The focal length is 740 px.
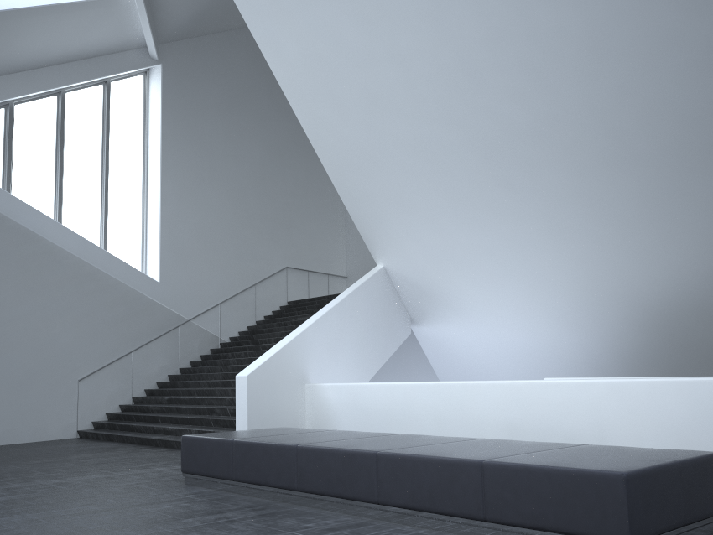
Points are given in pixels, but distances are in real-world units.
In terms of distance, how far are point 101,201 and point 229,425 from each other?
799 centimetres

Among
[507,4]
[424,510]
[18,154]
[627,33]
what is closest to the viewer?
[424,510]

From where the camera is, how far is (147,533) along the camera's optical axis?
237 inches

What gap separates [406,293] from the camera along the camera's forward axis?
57.8 feet

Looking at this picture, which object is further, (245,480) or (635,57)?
(635,57)

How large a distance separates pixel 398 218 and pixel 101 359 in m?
7.85

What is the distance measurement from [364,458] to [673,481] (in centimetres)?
253

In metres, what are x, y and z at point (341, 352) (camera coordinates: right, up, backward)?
(-0.29, -1.70, -14.85)

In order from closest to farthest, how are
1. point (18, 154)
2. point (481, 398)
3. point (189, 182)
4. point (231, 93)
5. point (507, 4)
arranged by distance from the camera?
point (507, 4), point (481, 398), point (18, 154), point (189, 182), point (231, 93)

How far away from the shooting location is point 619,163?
9988 mm

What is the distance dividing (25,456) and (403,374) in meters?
13.2

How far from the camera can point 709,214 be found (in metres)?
9.68

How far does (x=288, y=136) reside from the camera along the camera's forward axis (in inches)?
959

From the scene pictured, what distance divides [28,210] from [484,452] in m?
13.4

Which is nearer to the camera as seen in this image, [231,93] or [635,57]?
[635,57]

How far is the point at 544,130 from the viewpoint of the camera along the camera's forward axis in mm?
10404

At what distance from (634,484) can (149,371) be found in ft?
51.2

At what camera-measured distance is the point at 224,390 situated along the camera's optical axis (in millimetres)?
15544

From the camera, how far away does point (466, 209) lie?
1319 cm

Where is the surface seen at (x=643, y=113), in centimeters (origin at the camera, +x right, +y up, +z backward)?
(354, 189, -909)

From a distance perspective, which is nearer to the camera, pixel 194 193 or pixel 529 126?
pixel 529 126

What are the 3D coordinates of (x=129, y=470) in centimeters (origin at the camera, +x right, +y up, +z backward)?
(-311, -279, -1026)

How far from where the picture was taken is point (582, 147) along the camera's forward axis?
10.2 meters
